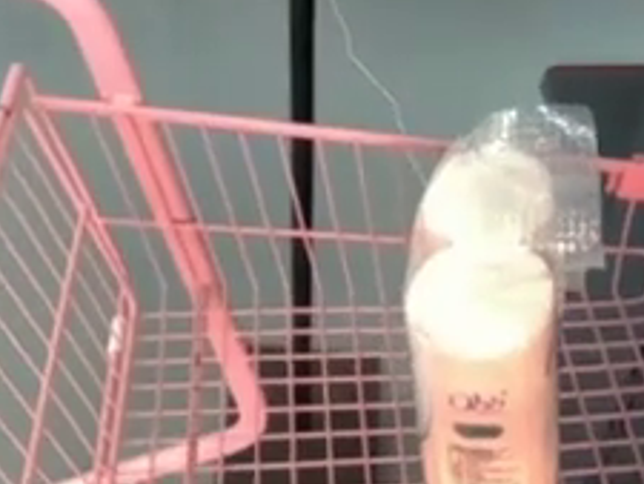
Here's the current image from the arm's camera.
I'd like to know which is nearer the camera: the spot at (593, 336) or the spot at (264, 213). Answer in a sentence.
Comparing how far the spot at (593, 336) and the spot at (264, 213) are from the camera, the nearer is the spot at (593, 336).
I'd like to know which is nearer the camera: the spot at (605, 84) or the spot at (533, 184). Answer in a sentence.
Comparing how far the spot at (605, 84) and the spot at (533, 184) are from the camera, the nearer is the spot at (533, 184).
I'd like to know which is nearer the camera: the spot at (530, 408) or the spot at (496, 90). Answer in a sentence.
Comparing how far the spot at (530, 408) and the spot at (496, 90) are from the camera, the nearer is the spot at (530, 408).
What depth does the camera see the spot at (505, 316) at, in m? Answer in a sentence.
The camera is separated from the spot at (505, 316) by 0.460m.
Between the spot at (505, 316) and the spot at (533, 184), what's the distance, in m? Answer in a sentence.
The real-world distance between the spot at (505, 316) and the spot at (533, 184) is approximately 0.092m.
